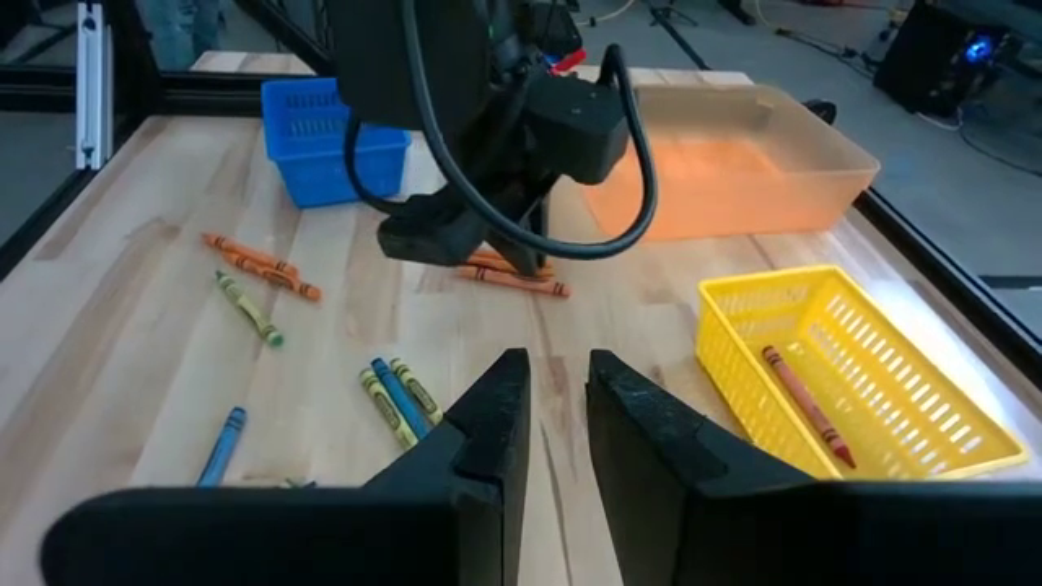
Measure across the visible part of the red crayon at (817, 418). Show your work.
Actual span ≈ 9.1 cm
Edges: (766, 347), (854, 468)
Apparent span = √((854 - 766)² + (468 - 347)²) = 150 px
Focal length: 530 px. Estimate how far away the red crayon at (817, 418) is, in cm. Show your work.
Distance = focal length × actual span / apparent span = 530 × 9.1 / 150 = 32.2 cm
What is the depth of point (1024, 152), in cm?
273.1
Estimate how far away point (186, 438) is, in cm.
29.3
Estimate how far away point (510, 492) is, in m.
0.06
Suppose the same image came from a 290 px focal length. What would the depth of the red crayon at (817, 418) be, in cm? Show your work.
Distance = focal length × actual span / apparent span = 290 × 9.1 / 150 = 17.6 cm
